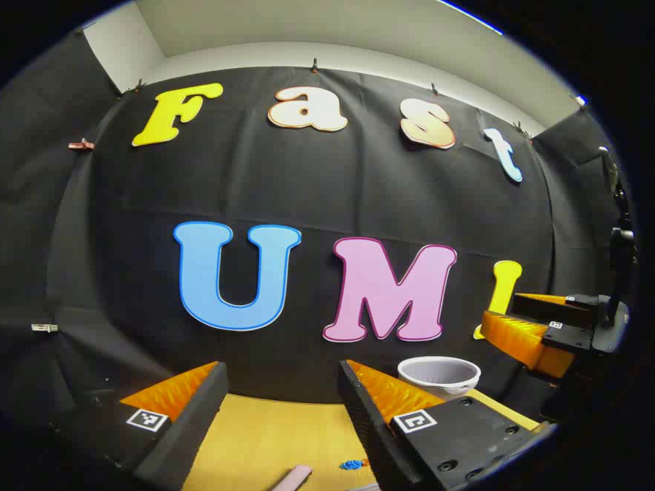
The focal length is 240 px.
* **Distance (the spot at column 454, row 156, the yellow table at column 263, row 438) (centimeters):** 116.8
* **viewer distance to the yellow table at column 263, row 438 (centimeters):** 40.5
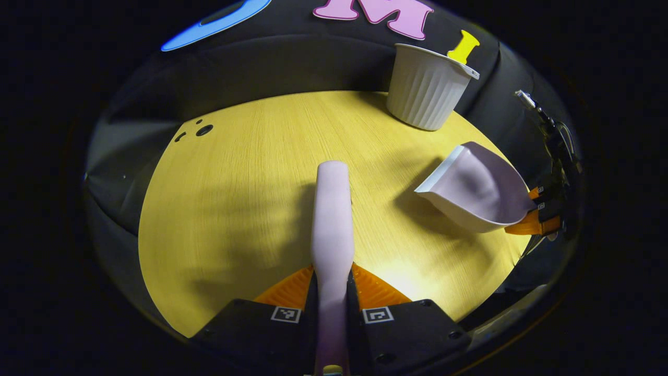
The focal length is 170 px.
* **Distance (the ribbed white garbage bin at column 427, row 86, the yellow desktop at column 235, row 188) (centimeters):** 42.9
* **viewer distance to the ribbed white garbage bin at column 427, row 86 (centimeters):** 24.4
